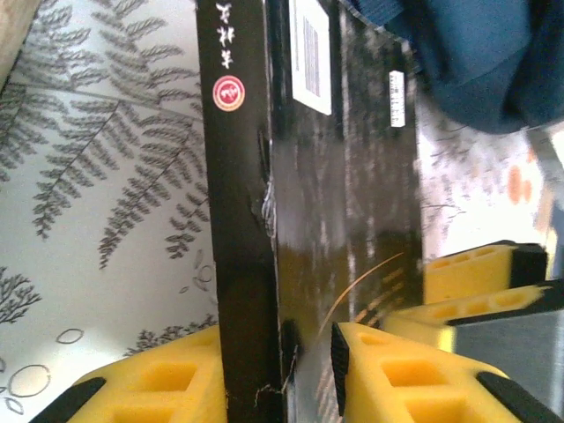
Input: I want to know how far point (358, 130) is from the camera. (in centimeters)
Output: 13.1 cm, roughly.
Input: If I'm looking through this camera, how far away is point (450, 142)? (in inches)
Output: Close to 9.6 in.
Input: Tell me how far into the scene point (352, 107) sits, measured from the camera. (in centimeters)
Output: Maybe 12.6 cm.
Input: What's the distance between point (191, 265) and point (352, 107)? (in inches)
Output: roughly 3.2 in
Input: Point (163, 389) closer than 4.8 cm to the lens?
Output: No
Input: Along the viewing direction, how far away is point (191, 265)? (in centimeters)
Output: 12.2 cm from the camera.
